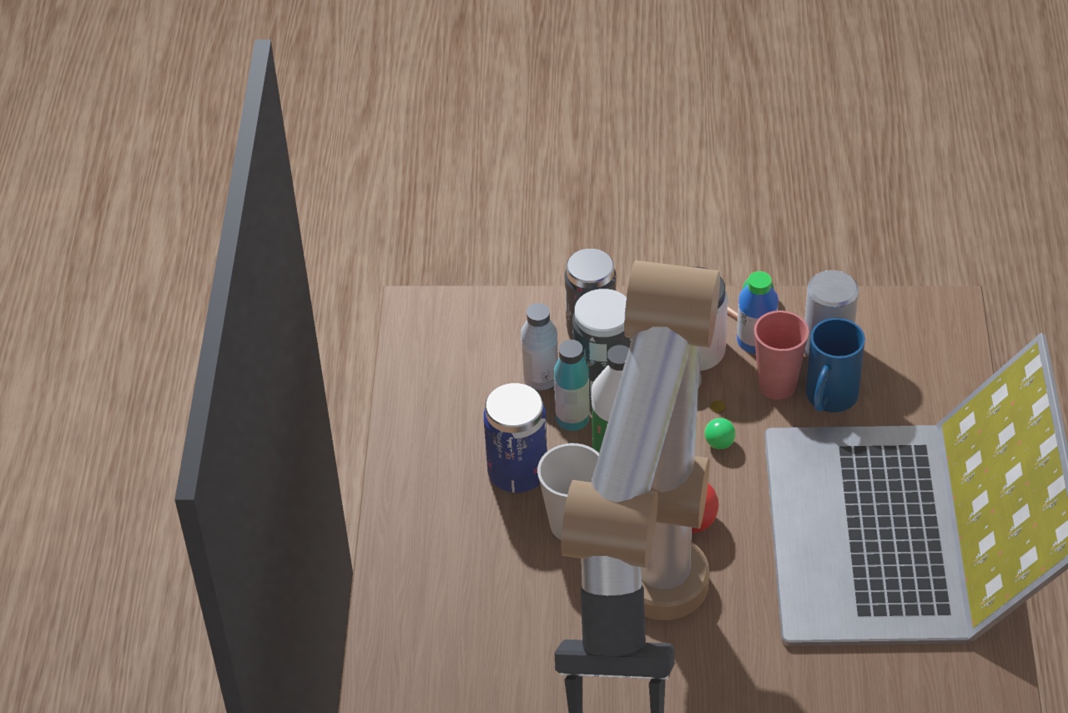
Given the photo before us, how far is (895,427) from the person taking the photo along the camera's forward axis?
2.872m

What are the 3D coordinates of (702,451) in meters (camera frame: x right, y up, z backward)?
(0.217, -0.121, -2.871)

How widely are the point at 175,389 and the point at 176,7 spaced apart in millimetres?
1040

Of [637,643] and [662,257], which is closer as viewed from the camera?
[637,643]

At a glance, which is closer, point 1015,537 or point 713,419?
point 1015,537

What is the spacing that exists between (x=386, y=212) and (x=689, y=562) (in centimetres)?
162.4

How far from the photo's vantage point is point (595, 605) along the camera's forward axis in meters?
2.390

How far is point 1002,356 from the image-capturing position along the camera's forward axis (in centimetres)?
386.5

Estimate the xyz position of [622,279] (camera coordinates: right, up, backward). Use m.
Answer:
(0.158, 0.138, -4.018)

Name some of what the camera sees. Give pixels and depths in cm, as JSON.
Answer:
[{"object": "laptop", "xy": [922, 516], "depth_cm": 277.5}, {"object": "jar", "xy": [515, 437], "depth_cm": 274.9}]

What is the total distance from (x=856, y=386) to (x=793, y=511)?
20.7 cm

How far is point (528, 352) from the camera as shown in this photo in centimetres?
290.1

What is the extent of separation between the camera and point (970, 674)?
8.638ft

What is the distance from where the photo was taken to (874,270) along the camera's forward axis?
13.165 feet

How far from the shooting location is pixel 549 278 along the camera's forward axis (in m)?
4.025

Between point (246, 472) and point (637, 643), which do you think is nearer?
point (637, 643)

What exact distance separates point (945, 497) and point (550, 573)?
1.654 feet

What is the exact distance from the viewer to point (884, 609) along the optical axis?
8.800 ft
